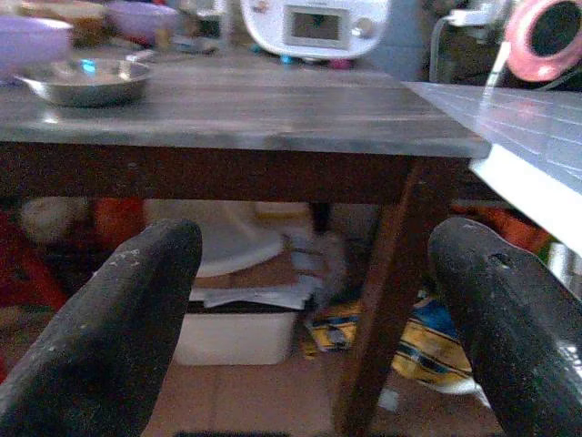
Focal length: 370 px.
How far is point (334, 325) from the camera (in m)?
0.883
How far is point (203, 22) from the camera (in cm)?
79.4
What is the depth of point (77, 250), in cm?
94.2
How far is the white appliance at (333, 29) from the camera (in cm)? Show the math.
Actual size ≈ 24.7 cm
Opposite edges: (247, 29), (383, 29)
Size in the image = 383 - 247 = 136 px
Distance from the camera = focal length * actual size / size in the image = 370 * 24.7 / 136 = 67.2 cm
